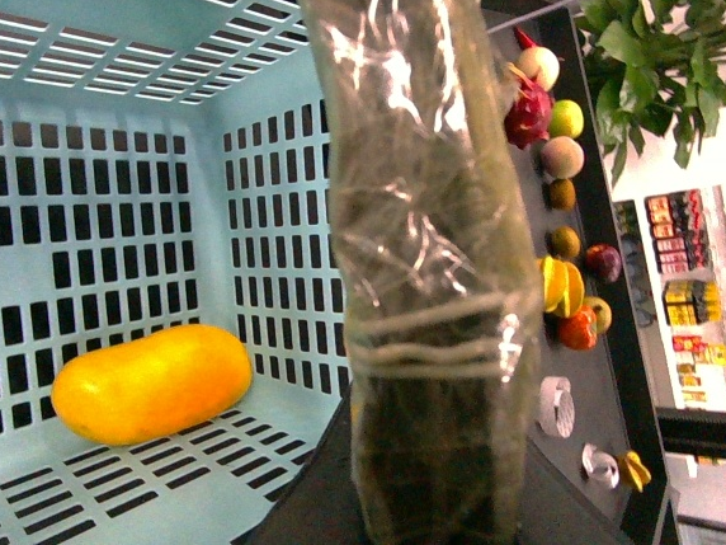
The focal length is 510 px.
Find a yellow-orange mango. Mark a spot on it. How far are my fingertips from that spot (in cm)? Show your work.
Where the fingertips would meet: pixel (402, 354), depth ≈ 10.2 cm
Yellow-orange mango: pixel (151, 381), depth ≈ 28.2 cm
Ahead = object depth − fingertip depth = 28.2 − 10.2 = 18.0 cm
Right of the fingertips ≈ -12.4 cm
Down from the fingertips ≈ 5.4 cm
Total distance = √(ahead² + right² + down²) = √(18.0² + (-12.4)² + 5.4²) = 22.5 cm
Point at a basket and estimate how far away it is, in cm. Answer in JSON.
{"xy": [79, 189], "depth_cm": 29.9}
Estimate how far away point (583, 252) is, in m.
1.194
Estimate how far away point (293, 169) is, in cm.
31.4
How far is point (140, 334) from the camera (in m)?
0.318
